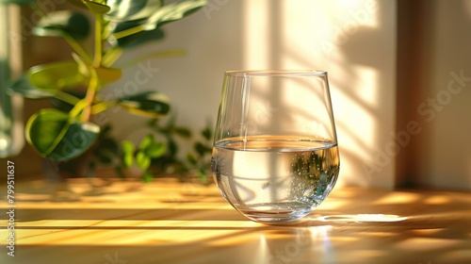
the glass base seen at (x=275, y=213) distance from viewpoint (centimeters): 73
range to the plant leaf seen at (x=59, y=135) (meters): 0.86
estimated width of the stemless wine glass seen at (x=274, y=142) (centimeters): 9
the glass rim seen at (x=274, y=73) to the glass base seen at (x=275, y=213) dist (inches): 4
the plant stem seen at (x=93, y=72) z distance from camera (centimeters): 90
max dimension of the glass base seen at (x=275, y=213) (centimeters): 5
